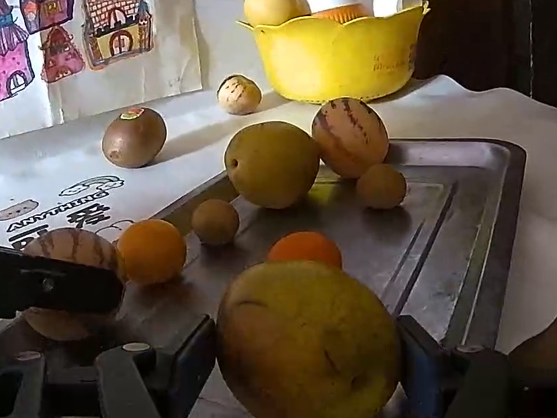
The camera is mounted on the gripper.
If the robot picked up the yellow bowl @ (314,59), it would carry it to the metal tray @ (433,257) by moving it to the right in the frame.
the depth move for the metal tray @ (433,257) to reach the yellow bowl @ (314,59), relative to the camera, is farther
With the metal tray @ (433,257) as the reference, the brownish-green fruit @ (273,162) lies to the left in the picture.
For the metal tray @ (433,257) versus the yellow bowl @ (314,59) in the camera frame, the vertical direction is down.
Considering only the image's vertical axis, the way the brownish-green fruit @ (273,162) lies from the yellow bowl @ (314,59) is down.
